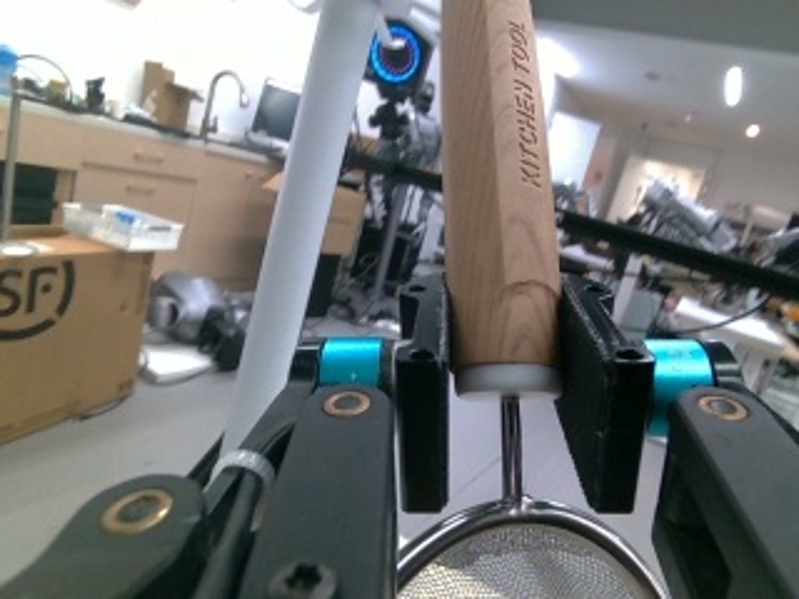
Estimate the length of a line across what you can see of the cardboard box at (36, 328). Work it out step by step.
Physical size ≈ 56.9 cm
Edges: (36, 228), (36, 430)
Size in pixels = 430 - 228 = 202 px
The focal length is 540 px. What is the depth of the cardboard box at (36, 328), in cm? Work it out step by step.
Depth = focal length × physical size / size in pixels = 540 × 56.9 / 202 = 152.1 cm
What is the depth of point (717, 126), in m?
5.028
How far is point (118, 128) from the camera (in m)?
2.348
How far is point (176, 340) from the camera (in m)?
2.232
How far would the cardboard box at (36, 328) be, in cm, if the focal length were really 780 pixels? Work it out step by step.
Depth = focal length × physical size / size in pixels = 780 × 56.9 / 202 = 219.7 cm
